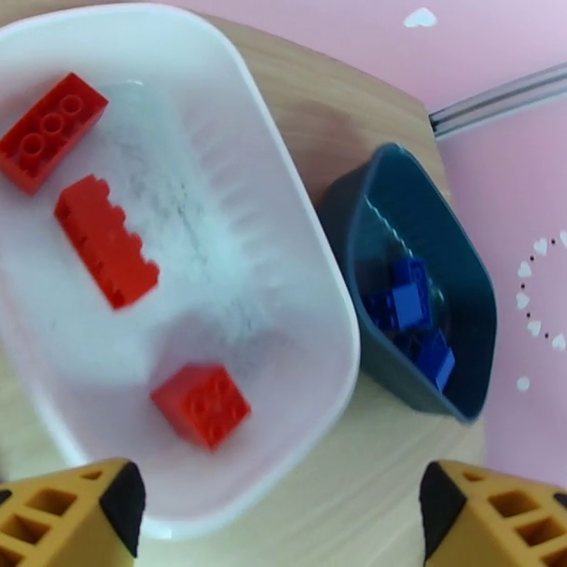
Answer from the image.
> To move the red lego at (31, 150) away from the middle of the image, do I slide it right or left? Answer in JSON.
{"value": "left"}
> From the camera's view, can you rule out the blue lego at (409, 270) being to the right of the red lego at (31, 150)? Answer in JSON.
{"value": "no"}
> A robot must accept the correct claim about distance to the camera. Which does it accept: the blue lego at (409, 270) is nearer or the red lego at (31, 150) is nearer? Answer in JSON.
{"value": "the red lego is nearer"}
